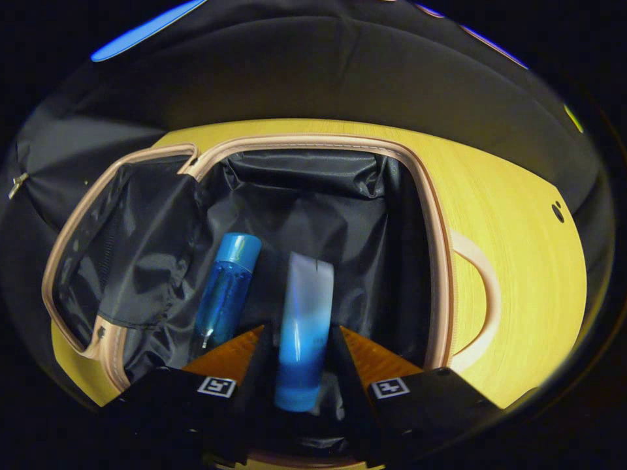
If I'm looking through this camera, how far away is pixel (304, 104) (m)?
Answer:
0.284
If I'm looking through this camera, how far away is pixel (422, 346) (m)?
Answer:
0.099
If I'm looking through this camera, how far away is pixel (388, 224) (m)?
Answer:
0.191
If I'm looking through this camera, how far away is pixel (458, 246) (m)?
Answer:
0.195
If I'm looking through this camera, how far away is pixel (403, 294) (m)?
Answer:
0.143
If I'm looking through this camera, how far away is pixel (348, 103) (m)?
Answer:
0.273
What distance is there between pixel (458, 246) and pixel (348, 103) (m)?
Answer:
0.286
